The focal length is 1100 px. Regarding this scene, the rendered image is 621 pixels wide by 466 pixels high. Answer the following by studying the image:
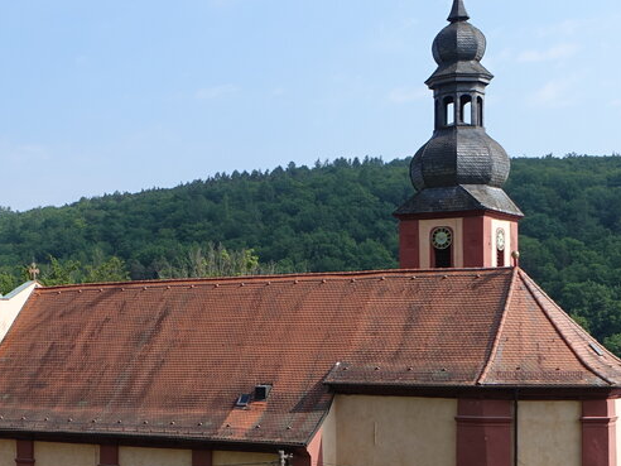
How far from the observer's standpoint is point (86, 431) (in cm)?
2849

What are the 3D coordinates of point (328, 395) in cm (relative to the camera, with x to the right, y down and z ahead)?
(44, 397, 2689)

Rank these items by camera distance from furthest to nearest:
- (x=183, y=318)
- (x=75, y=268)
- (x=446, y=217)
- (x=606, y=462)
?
(x=75, y=268) > (x=446, y=217) > (x=183, y=318) > (x=606, y=462)

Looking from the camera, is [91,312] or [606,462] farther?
[91,312]

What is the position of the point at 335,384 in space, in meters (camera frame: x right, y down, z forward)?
(0.59, 3.67, 26.77)

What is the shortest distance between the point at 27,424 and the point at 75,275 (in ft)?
97.6

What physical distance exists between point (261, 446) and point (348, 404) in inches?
93.2

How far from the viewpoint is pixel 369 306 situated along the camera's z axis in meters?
28.5

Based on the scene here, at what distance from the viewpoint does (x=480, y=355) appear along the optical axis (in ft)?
85.0

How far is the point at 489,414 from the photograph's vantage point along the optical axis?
2504 centimetres

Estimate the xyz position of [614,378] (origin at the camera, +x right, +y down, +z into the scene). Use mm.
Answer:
(6602, 3225, 25053)

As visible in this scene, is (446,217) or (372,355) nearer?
(372,355)

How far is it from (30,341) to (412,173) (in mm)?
14513

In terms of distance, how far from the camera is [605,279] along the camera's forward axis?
77.5 m

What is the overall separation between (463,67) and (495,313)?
47.9ft

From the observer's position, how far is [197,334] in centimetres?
3001

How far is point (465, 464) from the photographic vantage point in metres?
25.1

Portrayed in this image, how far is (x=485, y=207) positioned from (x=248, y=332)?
10.8 metres

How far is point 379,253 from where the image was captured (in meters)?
78.9

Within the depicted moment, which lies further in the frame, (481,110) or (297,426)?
(481,110)

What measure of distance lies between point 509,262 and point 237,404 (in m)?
15.2

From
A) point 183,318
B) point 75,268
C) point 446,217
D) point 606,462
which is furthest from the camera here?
point 75,268

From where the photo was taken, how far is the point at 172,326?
30.6m
